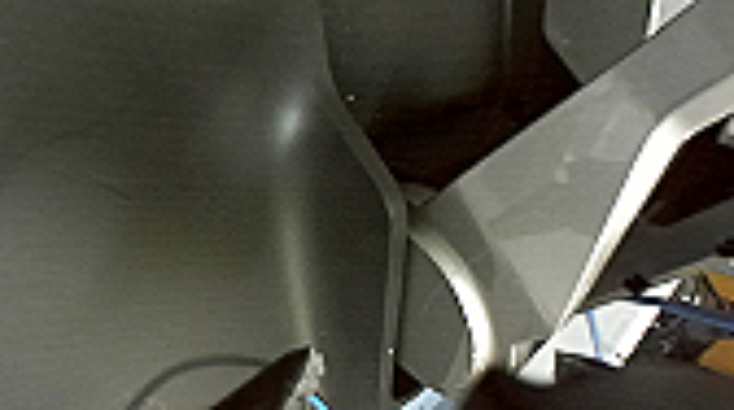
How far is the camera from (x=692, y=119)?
0.115m

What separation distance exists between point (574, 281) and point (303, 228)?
117 millimetres

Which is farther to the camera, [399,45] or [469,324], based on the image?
[399,45]

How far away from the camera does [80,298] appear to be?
141 mm

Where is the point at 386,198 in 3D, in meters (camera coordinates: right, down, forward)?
(0.011, -0.007, 0.169)

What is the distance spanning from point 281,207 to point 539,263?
0.372 ft

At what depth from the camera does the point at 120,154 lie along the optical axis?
0.135m

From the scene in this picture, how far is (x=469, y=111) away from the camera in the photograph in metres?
0.290

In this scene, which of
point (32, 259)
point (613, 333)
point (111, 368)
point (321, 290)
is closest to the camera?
point (32, 259)

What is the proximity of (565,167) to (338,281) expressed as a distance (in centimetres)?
11.6

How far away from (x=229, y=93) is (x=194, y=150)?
2.6 cm

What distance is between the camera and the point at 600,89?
124mm

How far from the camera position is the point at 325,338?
0.228 m

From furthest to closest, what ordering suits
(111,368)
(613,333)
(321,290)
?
1. (613,333)
2. (321,290)
3. (111,368)

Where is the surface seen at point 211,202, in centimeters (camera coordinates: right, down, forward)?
(-6.2, -0.5, 16.2)

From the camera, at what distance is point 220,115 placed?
153mm

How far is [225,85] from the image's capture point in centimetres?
15.0

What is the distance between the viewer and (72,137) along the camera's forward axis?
12.5cm

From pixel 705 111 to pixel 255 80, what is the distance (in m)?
0.151

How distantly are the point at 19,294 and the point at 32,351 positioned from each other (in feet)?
0.076

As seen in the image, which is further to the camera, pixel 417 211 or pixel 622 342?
pixel 622 342

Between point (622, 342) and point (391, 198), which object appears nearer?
point (391, 198)

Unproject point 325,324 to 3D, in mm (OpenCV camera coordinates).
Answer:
(-20, 62, 221)
